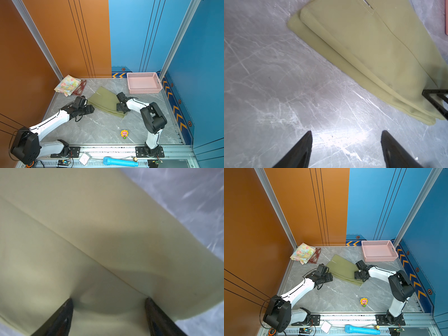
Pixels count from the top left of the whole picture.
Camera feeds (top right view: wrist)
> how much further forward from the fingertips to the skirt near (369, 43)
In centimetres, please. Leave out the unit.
14.9
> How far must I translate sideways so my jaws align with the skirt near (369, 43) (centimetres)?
4.9 right
